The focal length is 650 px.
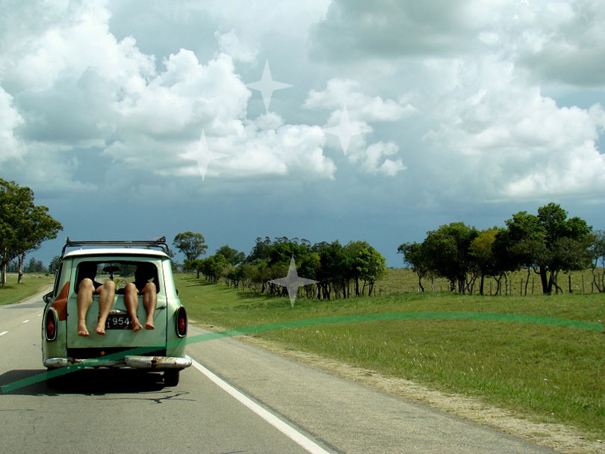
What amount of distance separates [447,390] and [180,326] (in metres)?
4.44

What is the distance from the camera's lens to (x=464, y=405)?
30.4 ft

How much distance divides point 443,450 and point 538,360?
16.7 metres

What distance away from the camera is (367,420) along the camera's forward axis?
8008 millimetres

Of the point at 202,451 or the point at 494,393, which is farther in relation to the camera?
the point at 494,393

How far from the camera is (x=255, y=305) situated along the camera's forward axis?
62.6m

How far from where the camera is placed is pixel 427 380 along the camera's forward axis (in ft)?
38.9

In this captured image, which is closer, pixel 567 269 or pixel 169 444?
pixel 169 444

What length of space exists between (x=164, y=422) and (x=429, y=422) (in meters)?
3.23

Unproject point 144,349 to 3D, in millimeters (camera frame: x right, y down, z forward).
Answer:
(-2389, 1847, 9836)

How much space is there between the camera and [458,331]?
29531 mm

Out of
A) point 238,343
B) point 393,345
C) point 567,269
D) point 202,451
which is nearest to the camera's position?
point 202,451

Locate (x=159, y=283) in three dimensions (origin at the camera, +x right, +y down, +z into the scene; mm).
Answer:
(-2256, 889, 10258)

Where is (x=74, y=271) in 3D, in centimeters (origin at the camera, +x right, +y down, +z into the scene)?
(-352, 68, 1002)

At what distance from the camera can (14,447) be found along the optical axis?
6727mm

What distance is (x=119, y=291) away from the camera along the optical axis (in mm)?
10133

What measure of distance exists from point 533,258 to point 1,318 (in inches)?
1666

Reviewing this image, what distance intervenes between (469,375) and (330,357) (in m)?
3.45

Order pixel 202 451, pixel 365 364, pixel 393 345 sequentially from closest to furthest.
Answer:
pixel 202 451, pixel 365 364, pixel 393 345

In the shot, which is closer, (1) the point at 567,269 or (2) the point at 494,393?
(2) the point at 494,393

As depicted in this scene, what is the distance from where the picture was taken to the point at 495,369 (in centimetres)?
1817

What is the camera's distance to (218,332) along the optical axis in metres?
23.9

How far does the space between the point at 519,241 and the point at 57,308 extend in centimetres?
5572
